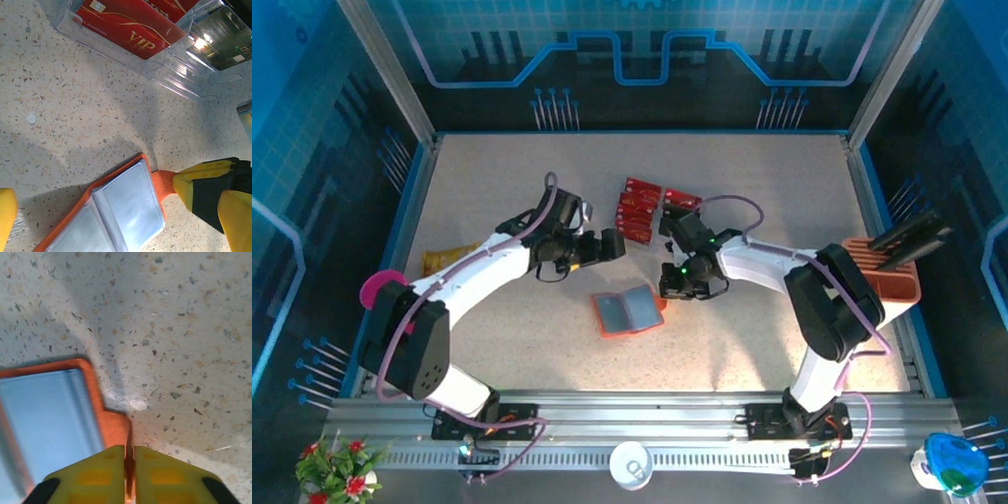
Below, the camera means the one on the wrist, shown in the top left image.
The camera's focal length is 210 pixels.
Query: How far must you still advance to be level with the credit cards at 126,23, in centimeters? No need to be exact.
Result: Projected onto the approach axis, the distance from the fingertips to the credit cards at 126,23 comes to 12 centimeters.
